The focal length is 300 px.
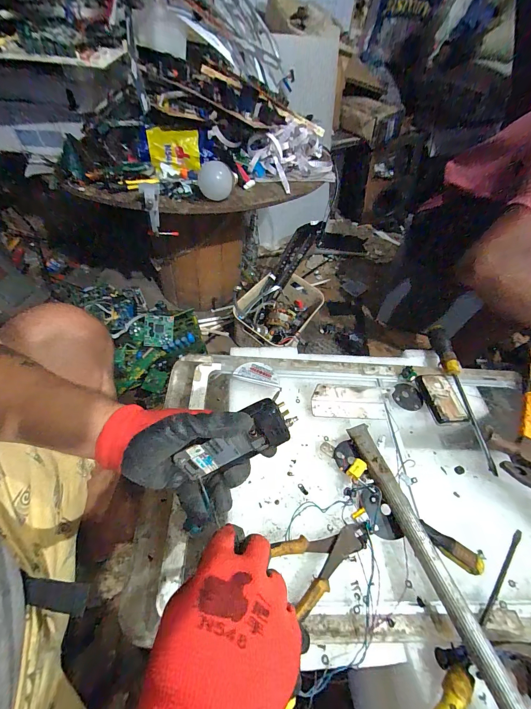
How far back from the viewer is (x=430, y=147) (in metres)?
1.502

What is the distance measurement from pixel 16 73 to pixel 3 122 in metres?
0.110

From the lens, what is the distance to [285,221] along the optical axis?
1.313m

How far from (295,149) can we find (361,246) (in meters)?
0.868

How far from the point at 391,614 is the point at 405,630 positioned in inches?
0.79

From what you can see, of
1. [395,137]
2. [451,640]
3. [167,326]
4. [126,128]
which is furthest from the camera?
[395,137]

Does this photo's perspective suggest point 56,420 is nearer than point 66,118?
Yes

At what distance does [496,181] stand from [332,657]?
0.976 metres

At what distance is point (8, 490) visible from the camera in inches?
13.06

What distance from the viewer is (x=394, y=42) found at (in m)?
1.616

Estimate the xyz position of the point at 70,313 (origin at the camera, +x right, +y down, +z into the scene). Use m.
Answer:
(-0.264, -0.055, 0.397)

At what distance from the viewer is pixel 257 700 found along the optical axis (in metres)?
0.164

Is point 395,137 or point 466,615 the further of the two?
point 395,137

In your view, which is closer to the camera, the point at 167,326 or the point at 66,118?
the point at 66,118

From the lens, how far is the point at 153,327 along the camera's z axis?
2.836ft

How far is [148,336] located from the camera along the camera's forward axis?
87.0 centimetres

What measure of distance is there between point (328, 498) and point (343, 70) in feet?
5.446

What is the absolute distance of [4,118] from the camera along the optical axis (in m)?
0.576

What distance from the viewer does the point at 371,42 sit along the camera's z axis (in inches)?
60.06

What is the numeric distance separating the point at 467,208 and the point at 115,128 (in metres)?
0.867

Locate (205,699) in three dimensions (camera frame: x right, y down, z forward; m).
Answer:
(-0.031, 0.182, 0.155)

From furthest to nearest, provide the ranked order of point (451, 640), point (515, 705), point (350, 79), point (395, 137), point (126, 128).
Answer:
point (395, 137), point (350, 79), point (126, 128), point (451, 640), point (515, 705)

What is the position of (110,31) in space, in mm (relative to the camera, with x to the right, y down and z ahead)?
(-268, -555, 511)
